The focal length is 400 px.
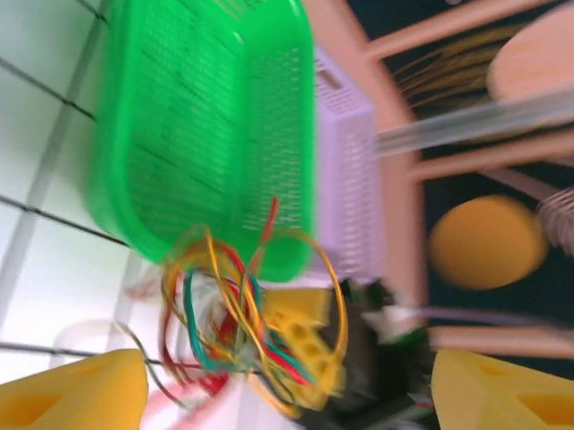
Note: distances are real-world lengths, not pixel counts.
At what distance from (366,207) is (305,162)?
260 millimetres

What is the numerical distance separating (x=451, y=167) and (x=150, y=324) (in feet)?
2.239

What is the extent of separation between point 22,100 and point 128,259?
156 millimetres

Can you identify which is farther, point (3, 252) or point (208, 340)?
point (3, 252)

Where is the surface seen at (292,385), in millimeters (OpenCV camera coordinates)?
(3, 95, 219)

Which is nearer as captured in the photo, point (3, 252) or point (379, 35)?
point (3, 252)

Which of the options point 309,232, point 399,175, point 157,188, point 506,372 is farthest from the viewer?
point 399,175

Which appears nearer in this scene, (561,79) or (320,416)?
(320,416)

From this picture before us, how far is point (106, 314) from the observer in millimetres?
342

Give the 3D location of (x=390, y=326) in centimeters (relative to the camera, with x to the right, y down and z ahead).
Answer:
(7.2, 7.8, 27.6)

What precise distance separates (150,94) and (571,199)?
697 millimetres

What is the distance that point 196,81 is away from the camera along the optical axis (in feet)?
1.544

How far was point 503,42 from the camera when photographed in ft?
2.128

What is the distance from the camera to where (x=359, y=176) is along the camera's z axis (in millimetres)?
728

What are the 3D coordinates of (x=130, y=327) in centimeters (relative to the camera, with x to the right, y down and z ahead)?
(-14.4, 10.3, 36.0)

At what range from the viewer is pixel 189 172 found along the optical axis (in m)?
0.443

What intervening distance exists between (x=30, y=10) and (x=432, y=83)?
0.651m

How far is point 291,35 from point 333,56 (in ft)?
0.685

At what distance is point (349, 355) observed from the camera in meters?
0.213

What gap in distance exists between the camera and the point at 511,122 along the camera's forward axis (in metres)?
0.778

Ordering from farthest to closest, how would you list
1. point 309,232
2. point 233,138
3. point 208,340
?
1. point 233,138
2. point 309,232
3. point 208,340

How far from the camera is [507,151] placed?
30.51 inches

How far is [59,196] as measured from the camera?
322mm
